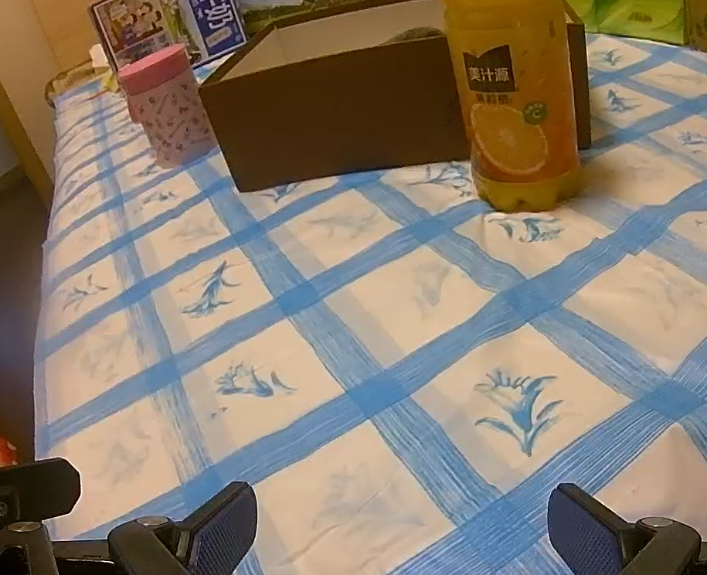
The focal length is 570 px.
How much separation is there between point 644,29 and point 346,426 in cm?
70.0

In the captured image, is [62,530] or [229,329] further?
[229,329]

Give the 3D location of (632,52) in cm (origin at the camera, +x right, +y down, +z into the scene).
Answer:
(34.6, -31.1, 63.7)

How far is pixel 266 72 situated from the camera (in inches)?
18.72

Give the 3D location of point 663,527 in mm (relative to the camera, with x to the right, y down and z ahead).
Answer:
(52, 40, 82)

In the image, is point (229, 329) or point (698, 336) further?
point (229, 329)

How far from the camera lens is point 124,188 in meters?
0.68

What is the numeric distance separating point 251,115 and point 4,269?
1998 millimetres

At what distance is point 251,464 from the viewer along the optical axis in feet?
0.99

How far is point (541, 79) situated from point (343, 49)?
387 mm

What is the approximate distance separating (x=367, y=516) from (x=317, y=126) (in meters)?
0.35

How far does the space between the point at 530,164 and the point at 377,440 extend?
0.758 feet

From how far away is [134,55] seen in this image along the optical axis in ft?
3.40

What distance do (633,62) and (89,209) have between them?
688mm

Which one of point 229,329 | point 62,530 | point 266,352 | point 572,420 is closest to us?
point 572,420

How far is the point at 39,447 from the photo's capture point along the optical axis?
14.07 inches

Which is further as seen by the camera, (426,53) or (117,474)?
(426,53)

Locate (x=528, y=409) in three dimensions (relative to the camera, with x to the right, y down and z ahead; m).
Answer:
(0.089, 0.061, 0.280)

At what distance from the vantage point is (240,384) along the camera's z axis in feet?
1.16

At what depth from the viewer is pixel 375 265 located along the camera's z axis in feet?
1.36

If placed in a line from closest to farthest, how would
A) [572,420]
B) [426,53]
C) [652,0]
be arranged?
[572,420] → [426,53] → [652,0]

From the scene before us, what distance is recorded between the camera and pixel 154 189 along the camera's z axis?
2.108 feet

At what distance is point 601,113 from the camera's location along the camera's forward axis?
20.50 inches
